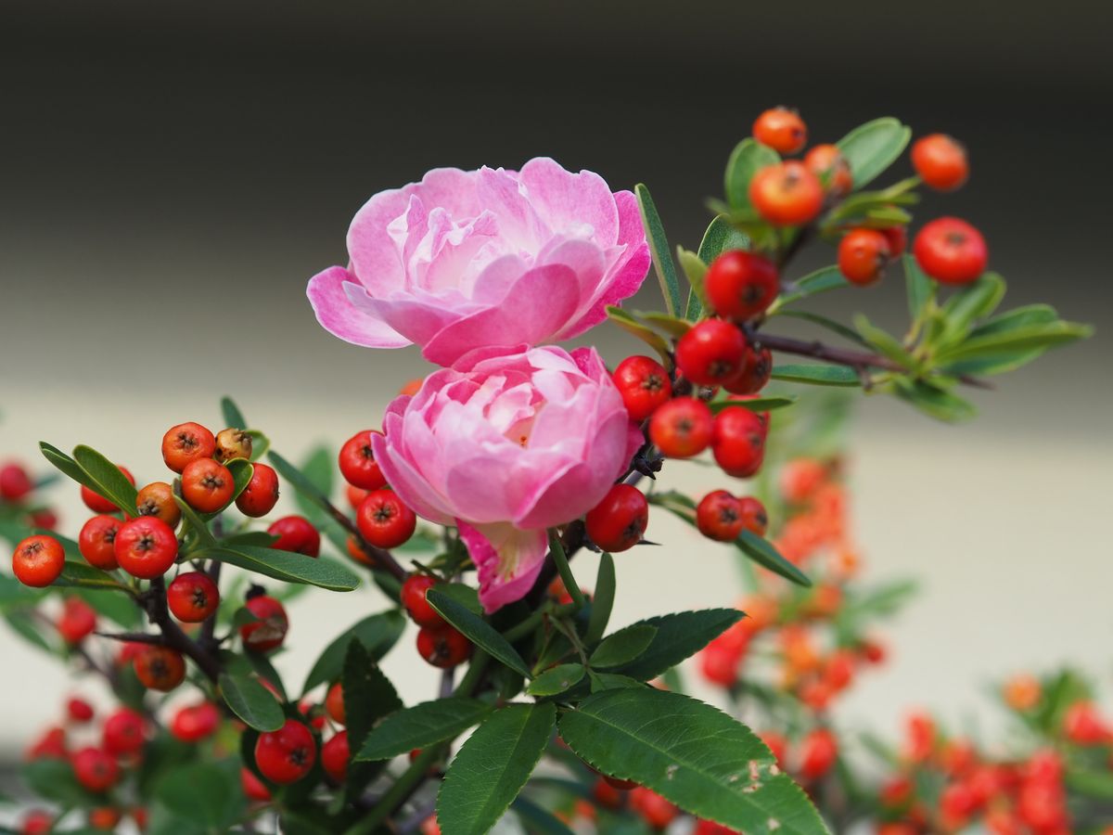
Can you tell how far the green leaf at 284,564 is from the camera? It's 0.205m away.
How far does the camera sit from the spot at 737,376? I'd say 0.188m.
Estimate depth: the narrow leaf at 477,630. 0.204m or so.
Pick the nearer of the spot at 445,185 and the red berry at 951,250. The red berry at 951,250, I think.
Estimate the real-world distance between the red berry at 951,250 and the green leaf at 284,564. Best guess: 0.087m.
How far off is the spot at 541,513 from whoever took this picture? 0.188m.
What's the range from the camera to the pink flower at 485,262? The camera is 0.199m from the pink flower at 485,262.
